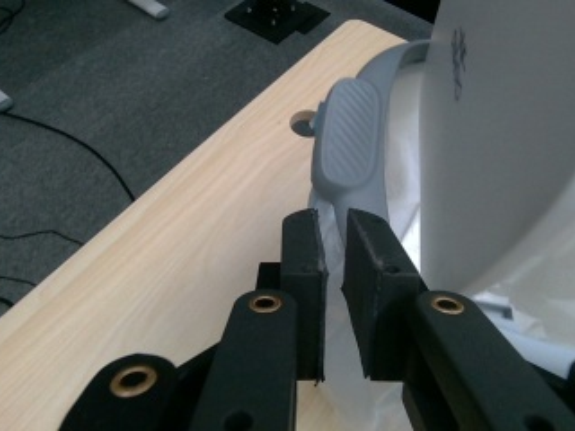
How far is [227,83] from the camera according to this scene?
1.519 meters

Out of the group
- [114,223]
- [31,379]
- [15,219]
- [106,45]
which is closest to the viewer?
[31,379]

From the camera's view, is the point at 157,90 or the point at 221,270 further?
the point at 157,90

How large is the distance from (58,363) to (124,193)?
956mm

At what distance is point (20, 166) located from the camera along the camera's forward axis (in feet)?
4.188

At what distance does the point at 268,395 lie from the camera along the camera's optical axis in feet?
0.167

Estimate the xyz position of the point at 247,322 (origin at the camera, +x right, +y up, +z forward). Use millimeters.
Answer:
(-7, -18, 66)

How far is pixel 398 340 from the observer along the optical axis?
78 mm

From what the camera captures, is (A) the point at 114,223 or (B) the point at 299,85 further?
(B) the point at 299,85

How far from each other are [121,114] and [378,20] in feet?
3.928

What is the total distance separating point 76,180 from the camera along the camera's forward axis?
125.9 centimetres

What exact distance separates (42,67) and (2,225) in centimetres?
70.2

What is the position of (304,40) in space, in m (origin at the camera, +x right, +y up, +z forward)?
(0.074, 0.753, 1.672)

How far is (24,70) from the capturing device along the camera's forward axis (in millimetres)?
1504

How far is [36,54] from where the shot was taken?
5.100 feet

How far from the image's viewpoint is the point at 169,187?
46.2 cm

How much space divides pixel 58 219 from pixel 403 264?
131.6cm
